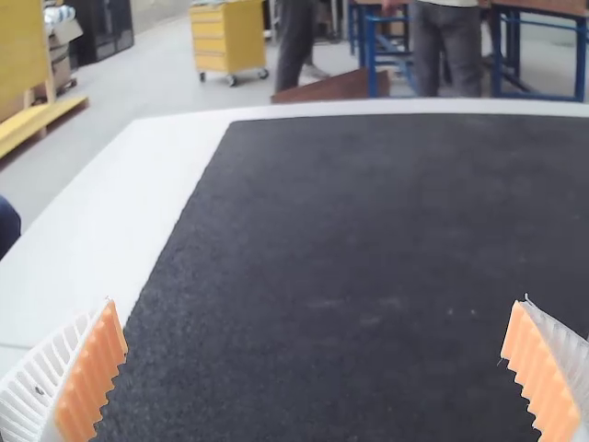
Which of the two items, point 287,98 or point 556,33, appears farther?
point 556,33

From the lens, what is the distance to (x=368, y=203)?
1.988ft

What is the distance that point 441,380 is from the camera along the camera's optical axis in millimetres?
348

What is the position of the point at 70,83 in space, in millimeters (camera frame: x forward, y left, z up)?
(4939, 2827, 1682)

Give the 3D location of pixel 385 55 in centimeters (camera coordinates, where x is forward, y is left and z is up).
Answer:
(424.7, -60.0, 154.8)

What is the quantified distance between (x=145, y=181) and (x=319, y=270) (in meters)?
0.367

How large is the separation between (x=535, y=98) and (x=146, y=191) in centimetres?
306.2

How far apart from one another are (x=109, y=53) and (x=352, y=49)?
3.785 metres

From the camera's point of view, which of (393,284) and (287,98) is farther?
(287,98)

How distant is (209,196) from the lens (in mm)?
651

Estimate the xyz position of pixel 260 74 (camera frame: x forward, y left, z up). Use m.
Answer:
(4.495, 0.523, 1.445)

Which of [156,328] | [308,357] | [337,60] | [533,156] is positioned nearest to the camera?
[308,357]

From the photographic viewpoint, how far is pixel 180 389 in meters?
0.353

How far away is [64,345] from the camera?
10.2cm

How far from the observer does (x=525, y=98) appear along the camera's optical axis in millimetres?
3069

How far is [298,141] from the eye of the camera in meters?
0.818

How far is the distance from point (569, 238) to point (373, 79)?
8.647ft

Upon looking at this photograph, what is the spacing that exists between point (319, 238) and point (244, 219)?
10.2 centimetres

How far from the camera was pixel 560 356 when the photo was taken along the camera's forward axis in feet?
0.323

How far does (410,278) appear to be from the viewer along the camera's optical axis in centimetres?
46.6

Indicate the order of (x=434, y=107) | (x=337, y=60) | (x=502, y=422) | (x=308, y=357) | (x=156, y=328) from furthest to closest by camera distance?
1. (x=337, y=60)
2. (x=434, y=107)
3. (x=156, y=328)
4. (x=308, y=357)
5. (x=502, y=422)

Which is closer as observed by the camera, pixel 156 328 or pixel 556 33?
pixel 156 328

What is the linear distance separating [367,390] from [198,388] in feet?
0.409
